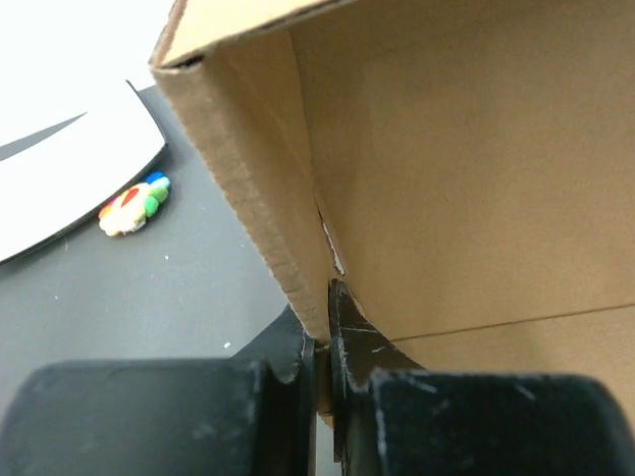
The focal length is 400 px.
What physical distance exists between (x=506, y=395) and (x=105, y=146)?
0.483m

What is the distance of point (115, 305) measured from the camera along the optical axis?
301mm

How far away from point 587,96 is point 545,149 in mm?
20

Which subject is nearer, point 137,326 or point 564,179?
point 564,179

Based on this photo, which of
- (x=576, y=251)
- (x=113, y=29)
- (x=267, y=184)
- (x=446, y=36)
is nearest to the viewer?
(x=267, y=184)

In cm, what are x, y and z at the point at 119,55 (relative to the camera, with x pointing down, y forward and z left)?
(-24.5, 53.3, 26.6)

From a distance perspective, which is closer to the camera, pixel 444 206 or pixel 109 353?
pixel 444 206

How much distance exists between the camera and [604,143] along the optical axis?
0.138 m

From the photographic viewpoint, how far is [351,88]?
0.130 metres

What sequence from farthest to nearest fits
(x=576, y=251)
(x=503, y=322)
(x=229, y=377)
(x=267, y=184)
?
(x=503, y=322) → (x=576, y=251) → (x=267, y=184) → (x=229, y=377)

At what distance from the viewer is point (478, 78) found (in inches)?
4.94

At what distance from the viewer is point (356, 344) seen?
3.41 inches

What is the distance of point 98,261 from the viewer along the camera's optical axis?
0.341 m

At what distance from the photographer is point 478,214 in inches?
6.12

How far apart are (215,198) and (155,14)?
1.043ft

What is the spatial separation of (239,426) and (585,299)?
20.9 centimetres

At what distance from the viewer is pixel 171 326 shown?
0.271 metres

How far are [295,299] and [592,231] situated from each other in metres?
0.143

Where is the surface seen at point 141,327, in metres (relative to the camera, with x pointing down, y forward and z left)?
(0.063, 0.279, 0.124)

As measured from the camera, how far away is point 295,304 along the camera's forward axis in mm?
85

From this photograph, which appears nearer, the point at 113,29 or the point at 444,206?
the point at 444,206

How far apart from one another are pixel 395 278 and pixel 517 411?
14.5 cm

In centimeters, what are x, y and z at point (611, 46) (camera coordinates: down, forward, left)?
(-5.9, 12.0, -9.0)
